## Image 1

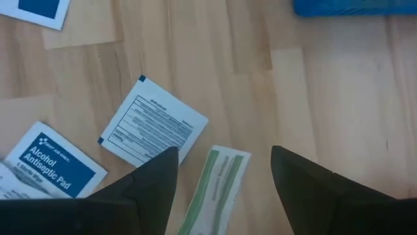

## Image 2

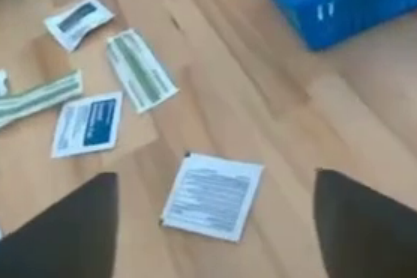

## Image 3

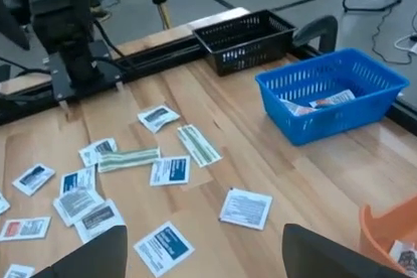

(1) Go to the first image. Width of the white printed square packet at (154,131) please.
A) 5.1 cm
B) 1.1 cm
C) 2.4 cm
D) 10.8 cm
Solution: A
